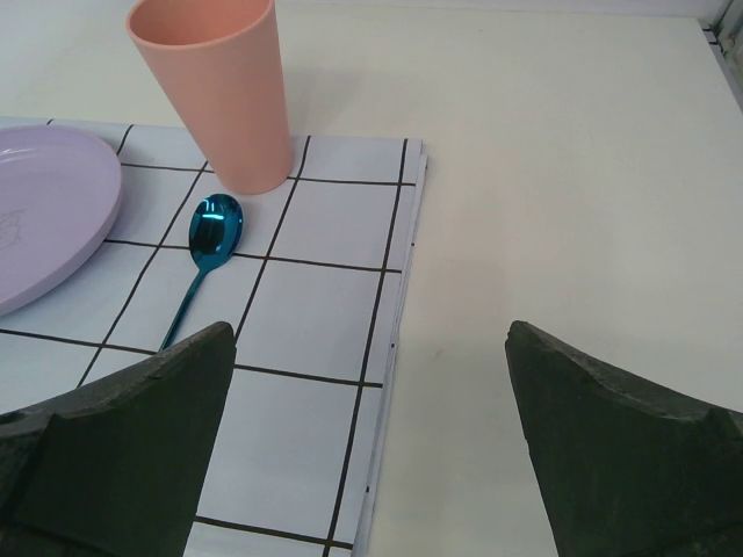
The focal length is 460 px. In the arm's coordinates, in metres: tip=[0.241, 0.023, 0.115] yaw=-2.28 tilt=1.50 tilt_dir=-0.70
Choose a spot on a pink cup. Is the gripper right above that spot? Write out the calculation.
Pink cup: pixel (210, 51)
Spot straight below the gripper: (385, 432)
Gap right in the picture ≈ -0.088 m
Gap up in the picture ≈ 0.175 m
Picture right, in the arm's axes = (cos(yaw), sin(yaw)) = (cos(-2.28), sin(-2.28)) = (-0.651, -0.759)
Picture up, in the arm's axes = (-sin(yaw), cos(yaw)) = (0.759, -0.651)
Move = gap right * picture right + gap up * picture up = -0.088 * (-0.651, -0.759) + 0.175 * (0.759, -0.651) = (0.190, -0.047) m
Goal = tip + move = (0.241, 0.023) + (0.190, -0.047) = (0.431, -0.024) m
Distance to move = sqrt(0.190^2 + (-0.047)^2) = 0.196 m
Lined up (within 0.02 m)? 0.196 >= 0.02, so no
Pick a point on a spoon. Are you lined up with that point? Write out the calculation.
Spoon: pixel (215, 231)
Spot straight below the gripper: (385, 432)
Gap right in the picture ≈ -0.113 m
Gap up in the picture ≈ 0.132 m
Picture right, in the arm's axes = (cos(yaw), sin(yaw)) = (cos(-2.28), sin(-2.28)) = (-0.651, -0.759)
Picture up, in the arm's axes = (-sin(yaw), cos(yaw)) = (0.759, -0.651)
Move = gap right * picture right + gap up * picture up = -0.113 * (-0.651, -0.759) + 0.132 * (0.759, -0.651) = (0.174, 0.000) m
Goal = tip + move = (0.241, 0.023) + (0.174, 0.000) = (0.415, 0.023) m
Distance to move = sqrt(0.174^2 + 0.000^2) = 0.174 m
Lined up (within 0.02 m)? 0.174 >= 0.02, so no
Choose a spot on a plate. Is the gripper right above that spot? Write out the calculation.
Plate: pixel (60, 173)
Spot straight below the gripper: (385, 432)
Gap right in the picture ≈ -0.266 m
Gap up in the picture ≈ 0.215 m
Picture right, in the arm's axes = (cos(yaw), sin(yaw)) = (cos(-2.28), sin(-2.28)) = (-0.651, -0.759)
Picture up, in the arm's axes = (-sin(yaw), cos(yaw)) = (0.759, -0.651)
Move = gap right * picture right + gap up * picture up = -0.266 * (-0.651, -0.759) + 0.215 * (0.759, -0.651) = (0.336, 0.062) m
Goal = tip + move = (0.241, 0.023) + (0.336, 0.062) = (0.577, 0.085) m
Distance to move = sqrt(0.336^2 + 0.062^2) = 0.342 m
Lined up (within 0.02 m)? 0.342 >= 0.02, so no
